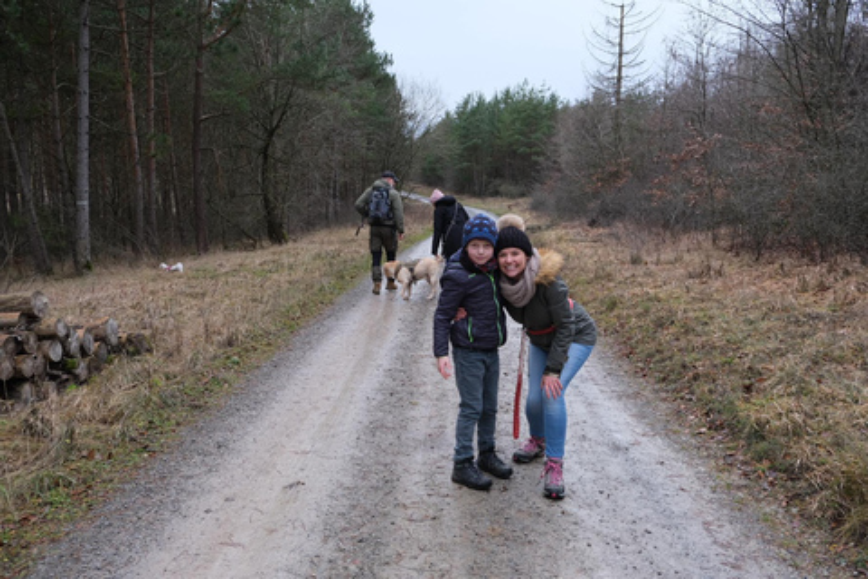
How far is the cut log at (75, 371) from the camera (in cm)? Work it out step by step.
Edge pixels: (60, 369), (90, 369)
Physical span ≈ 31.5 cm
Apparent span = 90 - 60 = 30 px
Focal length ≈ 540 px
Depth = focal length × physical span / apparent span = 540 × 31.5 / 30 = 567.0 cm
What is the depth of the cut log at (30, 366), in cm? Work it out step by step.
Edge pixels: (14, 367), (45, 367)
Physical span ≈ 29.5 cm
Apparent span = 45 - 14 = 31 px
Depth = focal length × physical span / apparent span = 540 × 29.5 / 31 = 513.9 cm
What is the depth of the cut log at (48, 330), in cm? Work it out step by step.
Edge pixels: (32, 327), (68, 329)
Physical span ≈ 36.6 cm
Apparent span = √((68 - 32)² + (329 - 327)²) = 36 px
Depth = focal length × physical span / apparent span = 540 × 36.6 / 36 = 549.0 cm
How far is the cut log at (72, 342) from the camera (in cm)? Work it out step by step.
Edge pixels: (71, 327), (71, 358)
Physical span ≈ 32.2 cm
Apparent span = 358 - 327 = 31 px
Depth = focal length × physical span / apparent span = 540 × 32.2 / 31 = 560.9 cm
